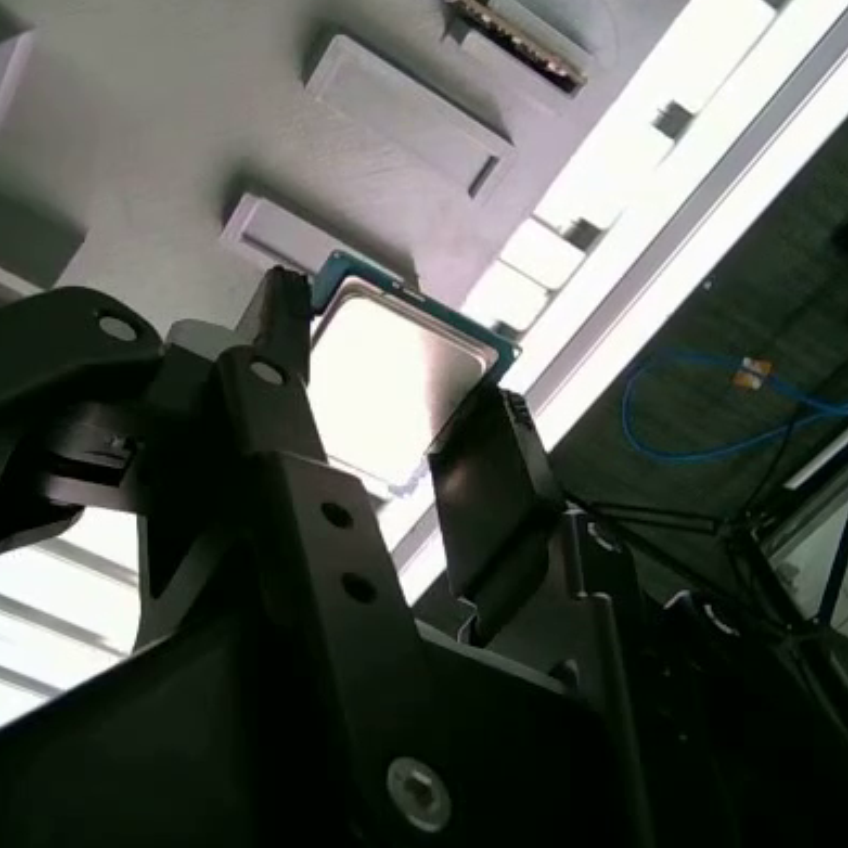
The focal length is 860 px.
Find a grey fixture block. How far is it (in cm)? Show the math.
Position in the image: (354, 81)
Edges: (321, 60), (502, 175)
Size in pixels = √((502 - 321)² + (175 - 60)²) = 214 px
Real size ≈ 5.7 cm
Depth = focal length · real size / size in pixels = 860 · 5.7 / 214 = 22.9 cm
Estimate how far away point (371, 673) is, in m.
0.074
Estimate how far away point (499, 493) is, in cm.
13.4
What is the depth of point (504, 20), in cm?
20.1
